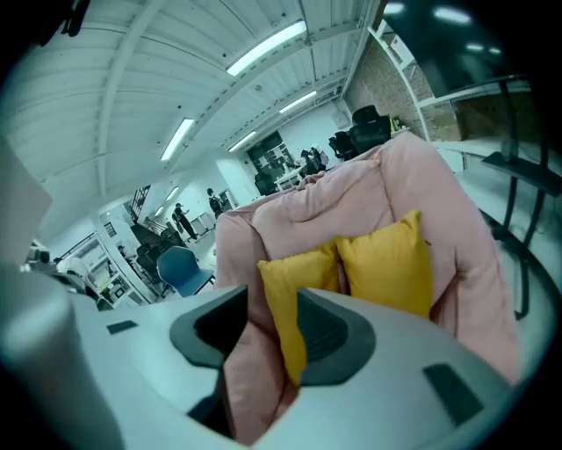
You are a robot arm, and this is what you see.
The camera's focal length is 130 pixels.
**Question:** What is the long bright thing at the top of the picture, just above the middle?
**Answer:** It is a ceiling light.

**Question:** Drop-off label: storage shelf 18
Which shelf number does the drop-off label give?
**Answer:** Shelf 18

**Question:** What's the camera's distance to point x=344, y=129?
**Answer:** ~3792 mm

**Question:** closest to cam between point x=243, y=264 and point x=318, y=150?
**Answer:** point x=243, y=264

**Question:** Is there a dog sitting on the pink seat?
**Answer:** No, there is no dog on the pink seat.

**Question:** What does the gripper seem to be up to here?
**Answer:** It seems to be reaching toward the yellow pillows on a pink armchair, perhaps to pick up or arrange one.

**Question:** What's the z-distance of the cushions at x=289, y=272 from the camera?
**Answer:** ~271 mm

